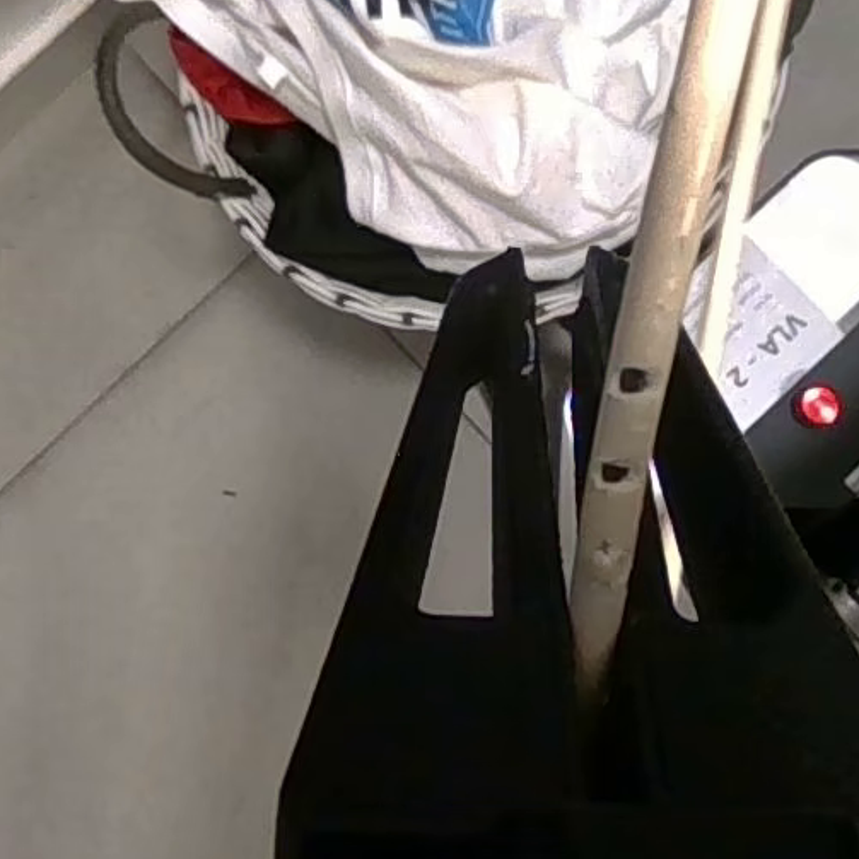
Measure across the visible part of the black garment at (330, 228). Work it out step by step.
Physical size ≈ 15.5 cm
Edges: (233, 124), (391, 294)
Size in the image = √((391 − 233)² + (294 − 124)²) = 232 px
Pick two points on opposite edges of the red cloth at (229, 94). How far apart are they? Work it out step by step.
Physical size ≈ 7.8 cm
Edges: (172, 54), (275, 127)
Size in the image = √((275 − 172)² + (127 − 54)²) = 126 px
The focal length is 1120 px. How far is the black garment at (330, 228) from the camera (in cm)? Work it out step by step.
Distance = focal length × physical size ÷ size in the image = 1120 × 15.5 ÷ 232 = 74.8 cm
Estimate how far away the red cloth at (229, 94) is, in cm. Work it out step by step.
Distance = focal length × physical size ÷ size in the image = 1120 × 7.8 ÷ 126 = 69.3 cm
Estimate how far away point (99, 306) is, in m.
1.06
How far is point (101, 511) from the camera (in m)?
1.05
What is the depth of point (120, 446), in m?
1.05
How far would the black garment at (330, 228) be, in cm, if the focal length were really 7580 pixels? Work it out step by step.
Distance = focal length × physical size ÷ size in the image = 7580 × 15.5 ÷ 232 = 506.4 cm
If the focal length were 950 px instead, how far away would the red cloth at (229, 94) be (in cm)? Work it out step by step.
Distance = focal length × physical size ÷ size in the image = 950 × 7.8 ÷ 126 = 58.8 cm
